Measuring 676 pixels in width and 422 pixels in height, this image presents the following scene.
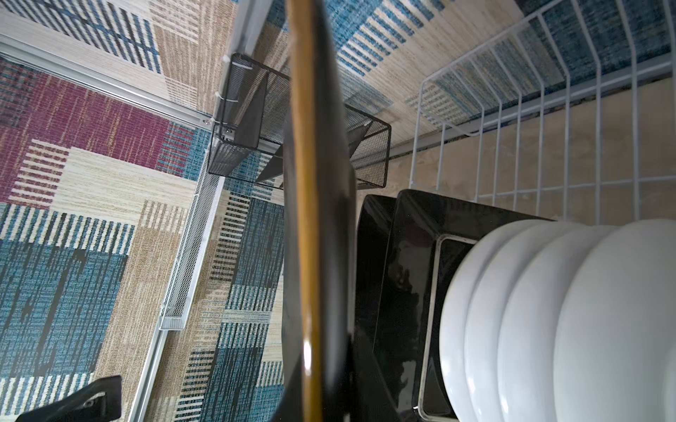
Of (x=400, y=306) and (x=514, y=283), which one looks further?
(x=400, y=306)

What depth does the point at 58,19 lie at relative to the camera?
398 millimetres

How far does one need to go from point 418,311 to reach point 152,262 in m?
0.695

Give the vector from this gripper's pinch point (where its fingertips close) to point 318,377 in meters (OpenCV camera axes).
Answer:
(-0.005, -0.010, -0.034)

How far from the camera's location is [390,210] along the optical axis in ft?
0.898

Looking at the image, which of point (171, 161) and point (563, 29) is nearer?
point (563, 29)

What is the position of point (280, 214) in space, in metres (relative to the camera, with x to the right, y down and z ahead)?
(-0.183, 0.018, 0.803)

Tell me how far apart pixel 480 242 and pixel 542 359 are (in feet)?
0.287

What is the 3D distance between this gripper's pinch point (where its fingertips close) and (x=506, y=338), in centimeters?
14.0

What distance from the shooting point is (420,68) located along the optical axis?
14.54 inches

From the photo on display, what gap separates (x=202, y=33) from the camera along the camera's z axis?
0.377m

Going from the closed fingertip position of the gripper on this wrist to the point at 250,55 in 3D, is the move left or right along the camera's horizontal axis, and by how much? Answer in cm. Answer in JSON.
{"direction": "left", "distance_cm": 12.0}

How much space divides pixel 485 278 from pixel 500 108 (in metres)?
0.317

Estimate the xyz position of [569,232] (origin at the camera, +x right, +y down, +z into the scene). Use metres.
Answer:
(0.183, 0.017, 0.185)

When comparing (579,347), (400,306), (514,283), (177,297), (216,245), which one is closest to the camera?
(579,347)

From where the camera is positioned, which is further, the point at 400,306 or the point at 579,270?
the point at 400,306

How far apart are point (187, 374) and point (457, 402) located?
75.0 cm

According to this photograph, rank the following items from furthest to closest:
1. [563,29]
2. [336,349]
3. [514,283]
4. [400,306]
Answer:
[563,29] > [400,306] > [514,283] > [336,349]

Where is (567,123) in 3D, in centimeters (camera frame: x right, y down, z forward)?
(30.1, -10.3, 30.7)

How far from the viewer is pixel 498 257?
0.192 m

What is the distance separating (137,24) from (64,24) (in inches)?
6.04

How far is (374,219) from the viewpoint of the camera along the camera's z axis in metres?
0.270

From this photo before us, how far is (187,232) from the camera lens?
0.643m

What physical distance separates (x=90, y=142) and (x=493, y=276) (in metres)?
0.827

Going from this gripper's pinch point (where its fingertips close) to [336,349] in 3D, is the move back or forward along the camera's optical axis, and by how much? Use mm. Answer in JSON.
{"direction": "back", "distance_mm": 31}

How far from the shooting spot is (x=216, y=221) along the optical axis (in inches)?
27.76

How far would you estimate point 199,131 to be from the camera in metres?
0.690
